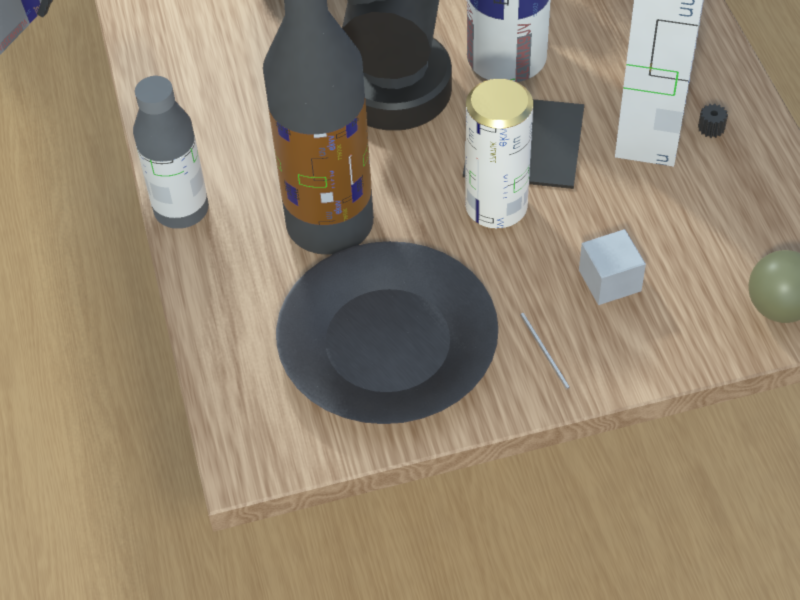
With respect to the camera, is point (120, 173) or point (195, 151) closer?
point (195, 151)

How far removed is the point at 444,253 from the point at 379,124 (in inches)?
6.43

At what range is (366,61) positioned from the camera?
1.30 m

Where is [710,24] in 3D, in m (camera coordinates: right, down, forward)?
(0.292, -0.259, 1.430)

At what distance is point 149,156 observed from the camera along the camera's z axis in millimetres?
1233

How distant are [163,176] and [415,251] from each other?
21.6cm

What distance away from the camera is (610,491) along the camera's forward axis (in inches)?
78.58

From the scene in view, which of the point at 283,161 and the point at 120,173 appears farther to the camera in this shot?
the point at 120,173

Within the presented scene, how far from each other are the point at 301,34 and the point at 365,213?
20.7cm

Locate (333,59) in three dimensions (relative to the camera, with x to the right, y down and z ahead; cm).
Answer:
(-4.9, -17.8, 112.2)

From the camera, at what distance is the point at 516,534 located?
196.4 centimetres

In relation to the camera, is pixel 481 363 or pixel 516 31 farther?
pixel 516 31

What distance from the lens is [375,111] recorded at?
134.2 centimetres

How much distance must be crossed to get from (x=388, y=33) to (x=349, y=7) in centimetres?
4.2

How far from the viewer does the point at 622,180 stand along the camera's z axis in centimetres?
132.1

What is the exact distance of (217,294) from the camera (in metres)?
1.26

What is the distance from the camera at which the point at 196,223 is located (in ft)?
4.29
